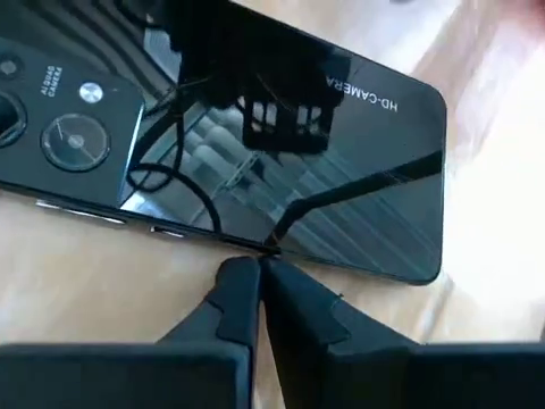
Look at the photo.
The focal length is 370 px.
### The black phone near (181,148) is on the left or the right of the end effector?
left

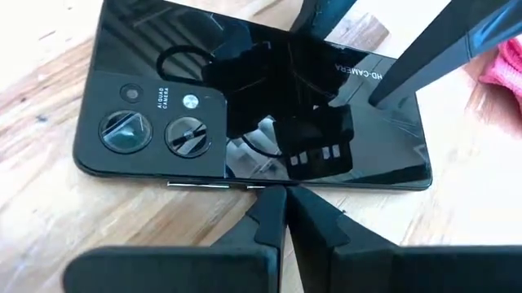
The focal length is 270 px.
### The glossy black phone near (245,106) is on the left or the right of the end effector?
left

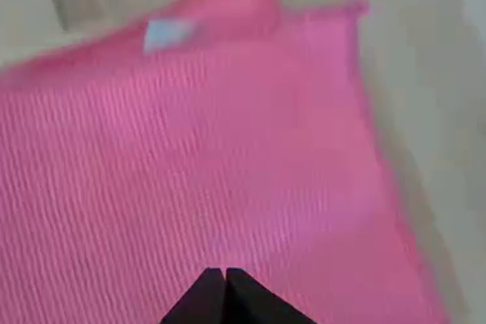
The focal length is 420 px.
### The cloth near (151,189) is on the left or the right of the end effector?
left

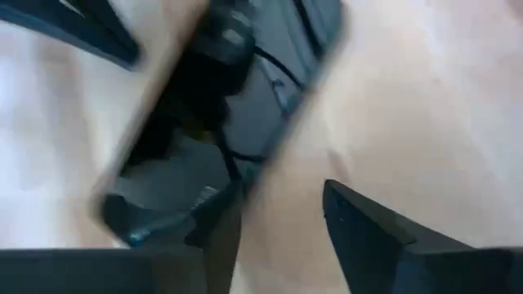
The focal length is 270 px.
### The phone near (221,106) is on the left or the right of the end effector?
left

